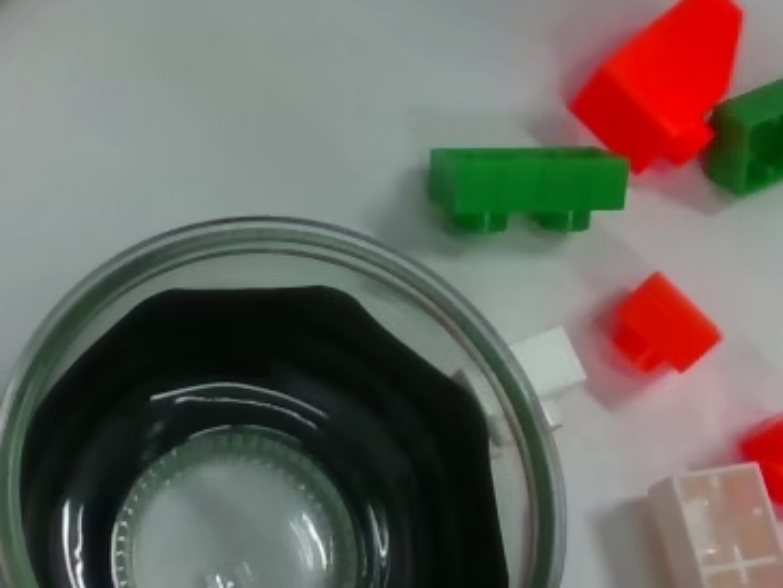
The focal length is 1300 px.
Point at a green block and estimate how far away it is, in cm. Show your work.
Position in the image: (528, 185)
Edge pixels: (427, 191), (627, 187)
Span in pixels = √((627 - 427)² + (191 - 187)²) = 200 px
Physical span ≈ 3.4 cm
Distance = focal length · physical span / span in pixels = 1300 · 3.4 / 200 = 22.1 cm
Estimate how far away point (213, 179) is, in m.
0.230
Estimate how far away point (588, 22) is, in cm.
25.4
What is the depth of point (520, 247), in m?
0.235
